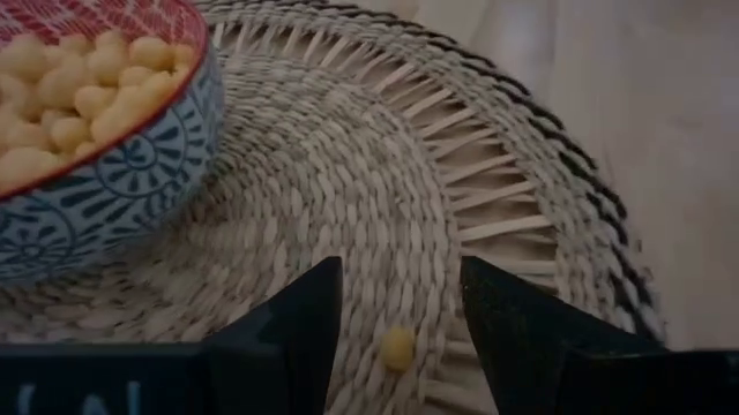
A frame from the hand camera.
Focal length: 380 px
Can you estimate how wide the single loose yellow cereal puff actually is in mm? Use a full sentence.
=> The estimated width of the single loose yellow cereal puff is 11 millimetres.
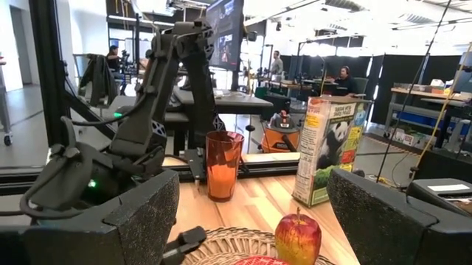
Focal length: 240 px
Can you estimate how wide the translucent orange cup actually is in mm? Use a full sentence.
=> The estimated width of the translucent orange cup is 75 millimetres.
